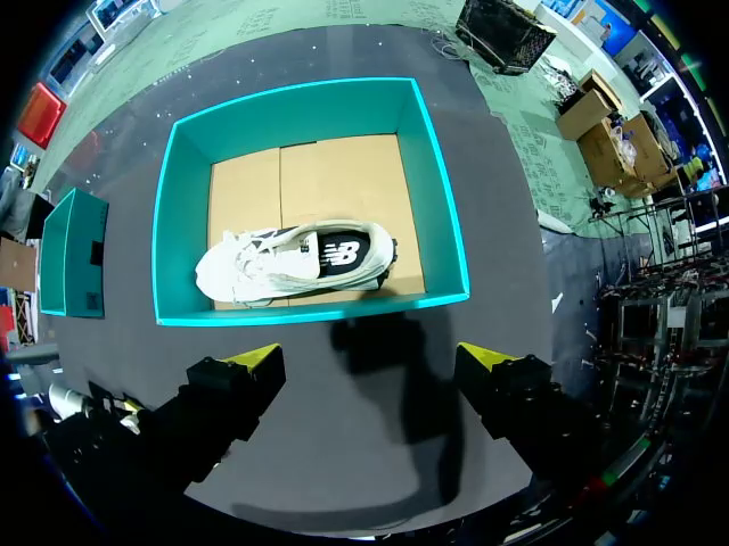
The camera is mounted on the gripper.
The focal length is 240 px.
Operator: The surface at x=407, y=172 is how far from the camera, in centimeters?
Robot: 37.0 centimeters
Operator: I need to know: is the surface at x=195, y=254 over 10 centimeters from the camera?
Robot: yes
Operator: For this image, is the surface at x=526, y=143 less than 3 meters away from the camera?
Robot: yes
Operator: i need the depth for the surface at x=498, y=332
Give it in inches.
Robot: 14.6 inches
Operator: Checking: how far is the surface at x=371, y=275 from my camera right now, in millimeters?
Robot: 271 millimeters
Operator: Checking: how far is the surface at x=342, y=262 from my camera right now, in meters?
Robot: 0.317 meters
